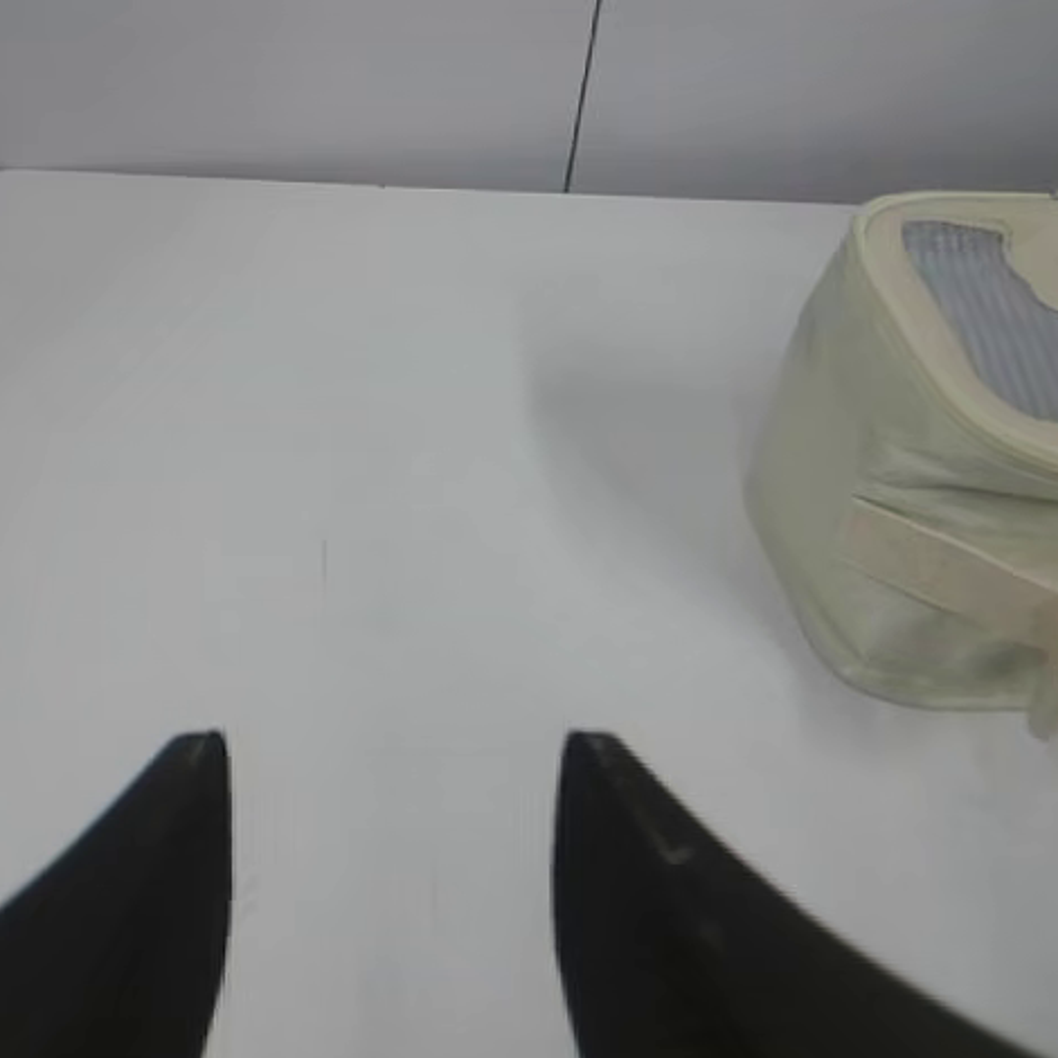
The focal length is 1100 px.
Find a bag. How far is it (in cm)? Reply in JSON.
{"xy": [919, 471], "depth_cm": 37.1}
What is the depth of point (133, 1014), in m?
0.081
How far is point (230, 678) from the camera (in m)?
0.439
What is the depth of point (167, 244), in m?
0.663
